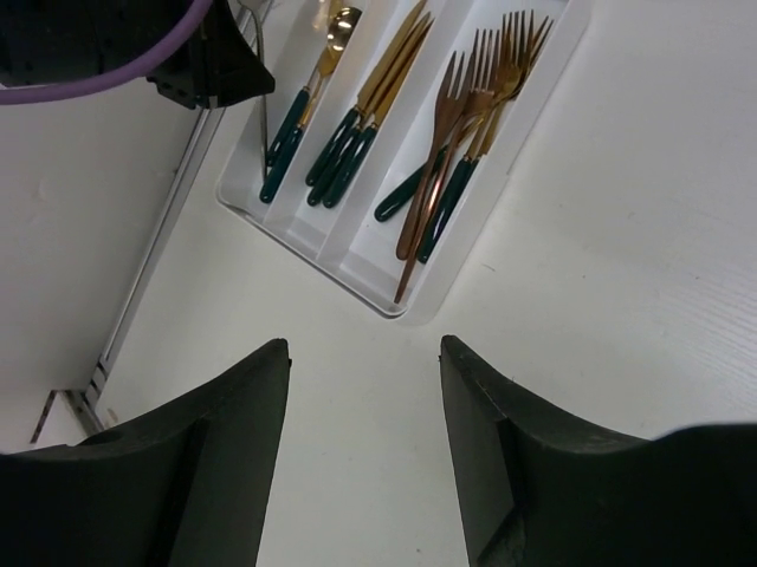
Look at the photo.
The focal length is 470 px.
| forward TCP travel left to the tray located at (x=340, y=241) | 21.5cm |
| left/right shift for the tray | 2.9cm to the left |
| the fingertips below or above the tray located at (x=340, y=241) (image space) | below |
